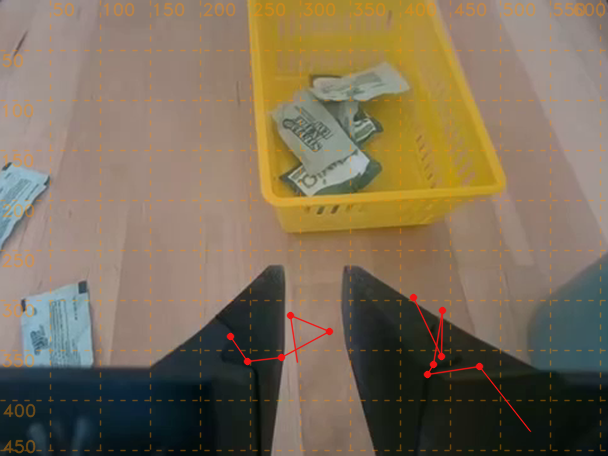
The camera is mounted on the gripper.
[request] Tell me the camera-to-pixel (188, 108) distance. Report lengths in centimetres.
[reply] 27.4
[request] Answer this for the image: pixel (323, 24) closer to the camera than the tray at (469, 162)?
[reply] no
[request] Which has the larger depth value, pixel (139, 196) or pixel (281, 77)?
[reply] pixel (281, 77)
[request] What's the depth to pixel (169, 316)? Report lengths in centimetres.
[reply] 20.7
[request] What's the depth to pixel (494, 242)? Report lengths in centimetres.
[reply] 24.6
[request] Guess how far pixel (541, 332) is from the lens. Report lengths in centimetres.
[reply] 21.0
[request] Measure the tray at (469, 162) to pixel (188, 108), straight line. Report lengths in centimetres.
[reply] 18.0
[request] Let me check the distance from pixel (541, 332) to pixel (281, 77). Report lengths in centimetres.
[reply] 22.0
